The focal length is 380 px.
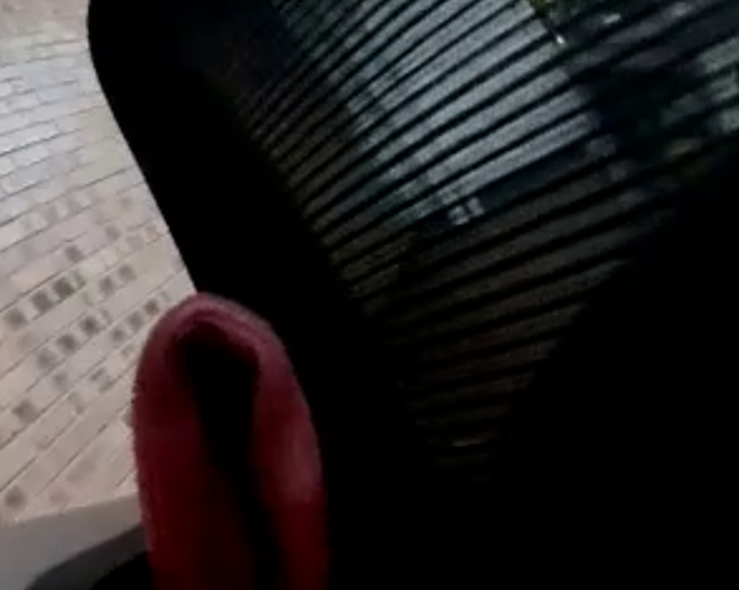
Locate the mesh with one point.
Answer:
(596, 114)

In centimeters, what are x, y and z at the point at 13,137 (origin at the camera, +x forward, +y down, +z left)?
(67.2, -43.1, 90.4)

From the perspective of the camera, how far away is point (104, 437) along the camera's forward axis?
0.701m

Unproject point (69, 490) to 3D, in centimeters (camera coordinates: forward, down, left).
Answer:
(59.2, 43.4, 61.8)

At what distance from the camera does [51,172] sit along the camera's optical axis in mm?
751

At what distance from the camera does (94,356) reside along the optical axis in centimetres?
73.8

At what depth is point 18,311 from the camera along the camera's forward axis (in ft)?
1.996

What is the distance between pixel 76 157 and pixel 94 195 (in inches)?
5.17

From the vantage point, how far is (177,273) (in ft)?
3.349

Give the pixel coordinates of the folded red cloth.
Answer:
(230,515)

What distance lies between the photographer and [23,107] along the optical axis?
71.0 cm

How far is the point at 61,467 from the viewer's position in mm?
595

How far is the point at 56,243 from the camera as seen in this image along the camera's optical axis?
0.726 metres
